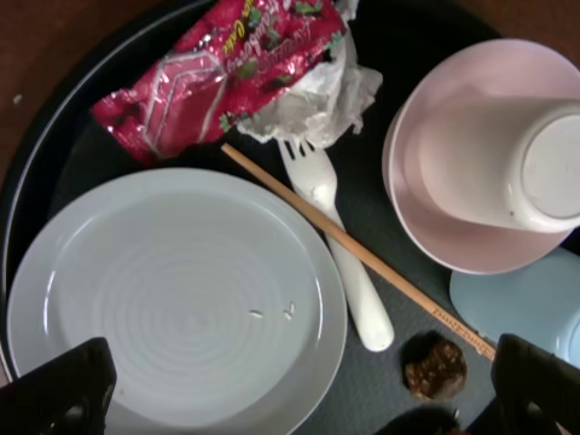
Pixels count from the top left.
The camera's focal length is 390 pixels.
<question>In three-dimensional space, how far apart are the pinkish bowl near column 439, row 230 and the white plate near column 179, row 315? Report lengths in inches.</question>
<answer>6.4 inches</answer>
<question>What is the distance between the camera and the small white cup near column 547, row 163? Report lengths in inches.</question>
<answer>6.2 inches</answer>
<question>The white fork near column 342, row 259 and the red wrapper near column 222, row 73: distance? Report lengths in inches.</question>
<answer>4.9 inches</answer>
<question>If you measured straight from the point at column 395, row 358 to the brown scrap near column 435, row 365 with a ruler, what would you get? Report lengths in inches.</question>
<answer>1.0 inches</answer>
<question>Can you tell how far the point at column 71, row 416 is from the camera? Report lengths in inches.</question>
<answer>3.3 inches</answer>
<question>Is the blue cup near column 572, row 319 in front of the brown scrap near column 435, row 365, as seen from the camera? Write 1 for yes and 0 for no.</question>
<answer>1</answer>
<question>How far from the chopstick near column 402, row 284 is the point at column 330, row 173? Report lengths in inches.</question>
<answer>3.4 inches</answer>
